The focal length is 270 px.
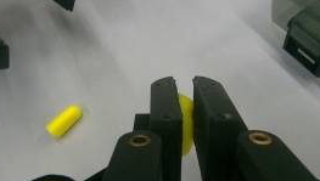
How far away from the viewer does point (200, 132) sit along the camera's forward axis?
0.089 m

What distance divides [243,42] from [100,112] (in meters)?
0.107

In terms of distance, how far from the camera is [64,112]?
180 millimetres

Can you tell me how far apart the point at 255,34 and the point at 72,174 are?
0.149 meters

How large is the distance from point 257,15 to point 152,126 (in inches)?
5.40

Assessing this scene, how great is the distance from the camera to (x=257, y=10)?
0.594 feet

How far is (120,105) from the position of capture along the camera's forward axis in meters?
0.180

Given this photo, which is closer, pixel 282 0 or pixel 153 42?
pixel 282 0

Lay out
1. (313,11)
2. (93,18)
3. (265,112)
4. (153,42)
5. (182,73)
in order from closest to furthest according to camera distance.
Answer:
(313,11), (265,112), (182,73), (153,42), (93,18)

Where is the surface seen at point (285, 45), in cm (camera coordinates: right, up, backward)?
(7.2, 2.6, -15.2)

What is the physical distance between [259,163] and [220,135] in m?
0.016

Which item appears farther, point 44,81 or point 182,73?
point 44,81

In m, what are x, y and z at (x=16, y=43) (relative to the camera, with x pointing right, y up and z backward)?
(-0.133, 0.044, -0.250)

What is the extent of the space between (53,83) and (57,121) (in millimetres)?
46

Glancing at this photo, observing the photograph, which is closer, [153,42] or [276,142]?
[276,142]

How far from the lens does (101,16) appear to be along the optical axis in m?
0.228

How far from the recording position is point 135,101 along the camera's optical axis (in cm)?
17.8

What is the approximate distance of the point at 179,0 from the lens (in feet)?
0.682

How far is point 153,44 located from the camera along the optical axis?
0.196 m

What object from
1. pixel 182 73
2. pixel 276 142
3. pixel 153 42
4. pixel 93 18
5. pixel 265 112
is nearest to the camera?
pixel 276 142

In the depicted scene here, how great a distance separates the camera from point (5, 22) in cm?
27.2

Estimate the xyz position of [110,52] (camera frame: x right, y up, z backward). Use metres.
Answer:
(-0.038, 0.029, -0.206)

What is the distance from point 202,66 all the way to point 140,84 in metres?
0.044
